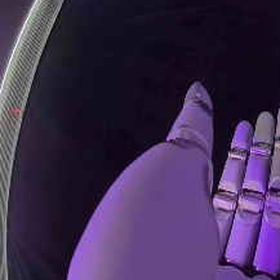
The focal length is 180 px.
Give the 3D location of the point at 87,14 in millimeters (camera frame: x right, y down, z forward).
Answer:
(-369, -635, 1049)

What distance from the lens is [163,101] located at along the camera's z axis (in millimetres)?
709

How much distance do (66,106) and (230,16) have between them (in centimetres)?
89.6

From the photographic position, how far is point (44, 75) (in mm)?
1143

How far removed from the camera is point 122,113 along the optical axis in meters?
0.792

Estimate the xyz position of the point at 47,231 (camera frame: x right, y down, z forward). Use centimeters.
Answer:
(-57.0, 40.6, 94.5)

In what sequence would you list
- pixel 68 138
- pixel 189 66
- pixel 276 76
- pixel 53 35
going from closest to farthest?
pixel 276 76
pixel 189 66
pixel 68 138
pixel 53 35

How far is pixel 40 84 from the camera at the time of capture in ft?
3.766

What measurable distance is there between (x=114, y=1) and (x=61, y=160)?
30.32 inches

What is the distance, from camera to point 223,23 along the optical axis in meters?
0.639

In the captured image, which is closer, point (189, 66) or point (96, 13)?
point (189, 66)

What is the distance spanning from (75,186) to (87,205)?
0.107 metres

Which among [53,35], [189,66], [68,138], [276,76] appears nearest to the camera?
[276,76]

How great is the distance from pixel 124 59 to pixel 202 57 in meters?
0.367

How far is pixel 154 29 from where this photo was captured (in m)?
0.793

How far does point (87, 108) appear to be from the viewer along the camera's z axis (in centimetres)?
89.6

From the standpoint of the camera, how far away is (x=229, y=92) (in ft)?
1.934

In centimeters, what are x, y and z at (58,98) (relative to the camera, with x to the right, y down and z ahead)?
(-48.9, -19.7, 102.2)

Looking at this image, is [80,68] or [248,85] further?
[80,68]

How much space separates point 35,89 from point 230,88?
1232 millimetres

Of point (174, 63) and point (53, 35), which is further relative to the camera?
point (53, 35)

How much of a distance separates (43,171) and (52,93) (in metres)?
0.372

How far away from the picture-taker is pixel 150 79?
0.753 meters
